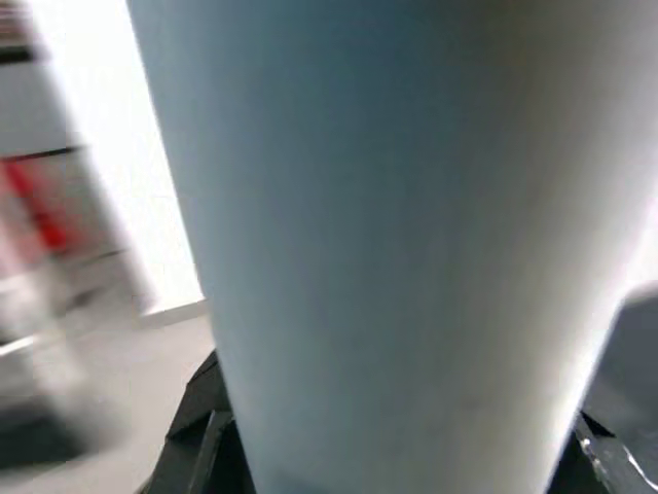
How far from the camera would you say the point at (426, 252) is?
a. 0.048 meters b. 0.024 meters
a. 0.048 meters

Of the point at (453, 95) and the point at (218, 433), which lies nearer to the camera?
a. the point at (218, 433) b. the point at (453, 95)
b. the point at (453, 95)

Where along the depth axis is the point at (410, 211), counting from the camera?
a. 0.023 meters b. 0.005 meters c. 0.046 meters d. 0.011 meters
c. 0.046 meters

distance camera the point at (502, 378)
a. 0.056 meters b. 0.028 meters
a. 0.056 meters

